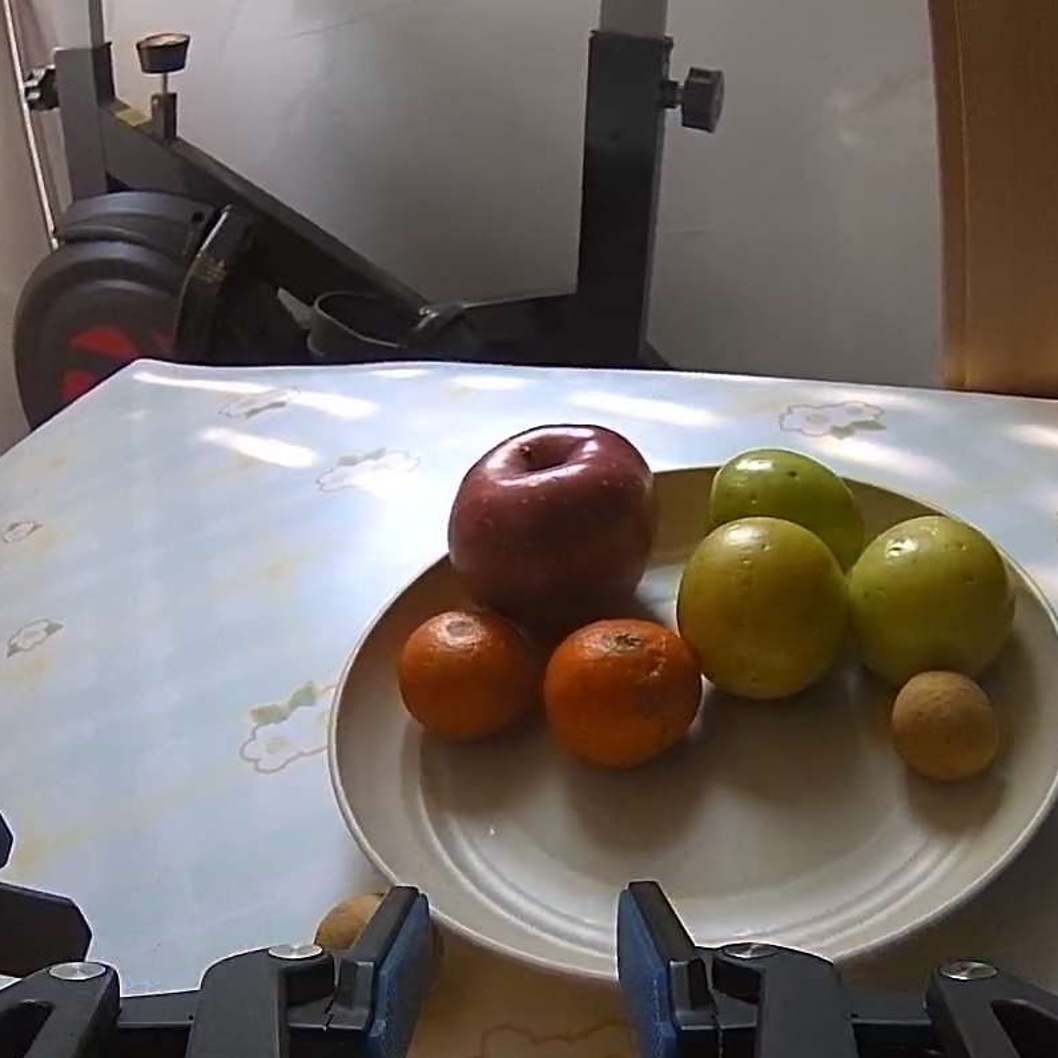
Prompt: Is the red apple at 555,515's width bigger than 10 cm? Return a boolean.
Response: False

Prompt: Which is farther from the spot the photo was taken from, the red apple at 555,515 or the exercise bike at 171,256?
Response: The exercise bike

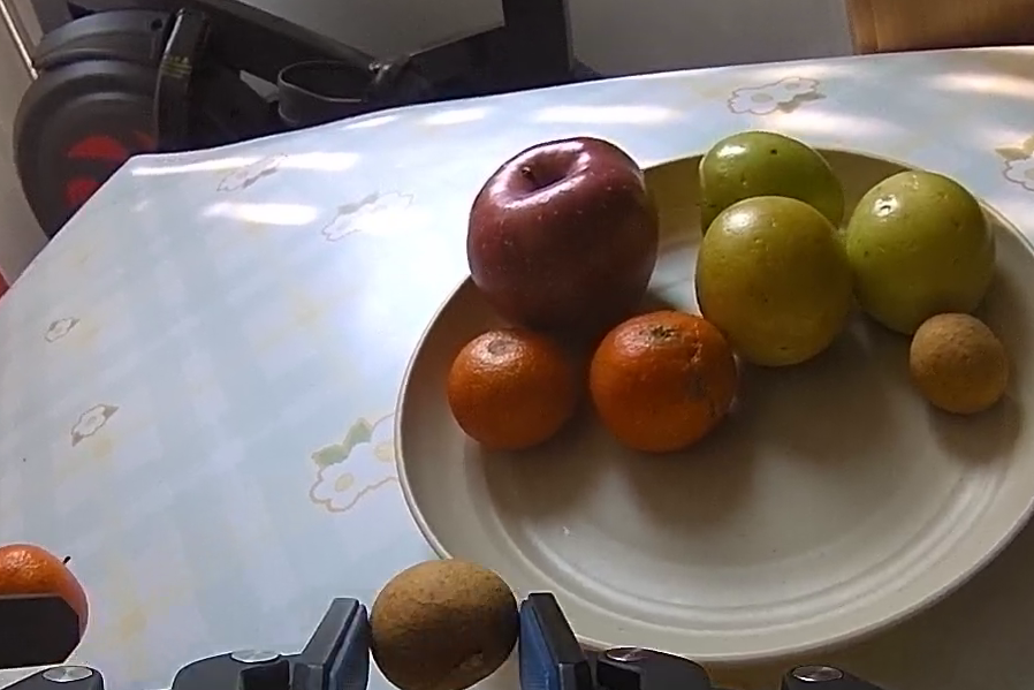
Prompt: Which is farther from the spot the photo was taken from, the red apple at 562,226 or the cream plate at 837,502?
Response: The red apple

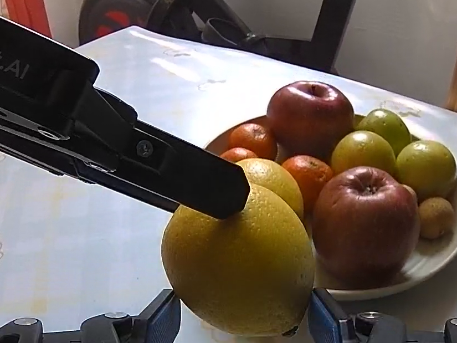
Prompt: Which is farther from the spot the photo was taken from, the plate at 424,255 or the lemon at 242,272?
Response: The plate

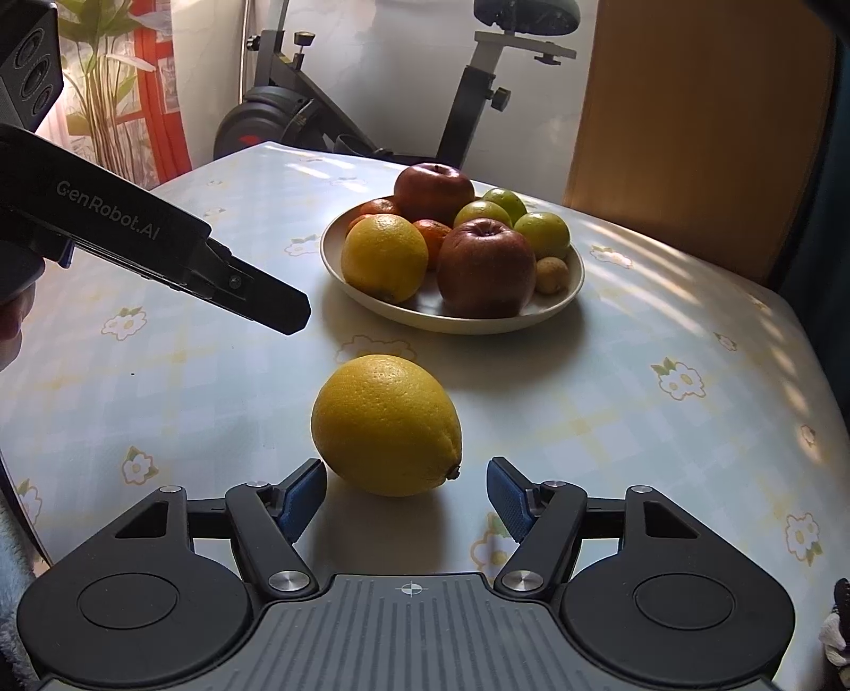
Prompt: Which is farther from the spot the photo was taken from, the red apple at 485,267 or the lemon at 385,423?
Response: The red apple

